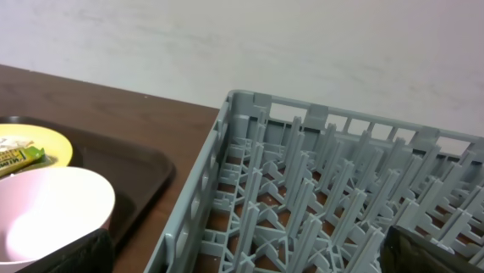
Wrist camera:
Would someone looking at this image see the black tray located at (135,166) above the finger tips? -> Yes
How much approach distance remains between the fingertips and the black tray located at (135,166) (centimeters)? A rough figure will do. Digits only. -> 27
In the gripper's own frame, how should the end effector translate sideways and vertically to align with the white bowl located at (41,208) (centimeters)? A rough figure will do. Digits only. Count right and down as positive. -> -21, 10
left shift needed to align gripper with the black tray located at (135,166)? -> Yes
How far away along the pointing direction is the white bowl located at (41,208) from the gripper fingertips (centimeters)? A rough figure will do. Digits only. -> 16
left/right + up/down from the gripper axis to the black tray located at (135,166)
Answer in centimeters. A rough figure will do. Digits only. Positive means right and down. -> -15, 11
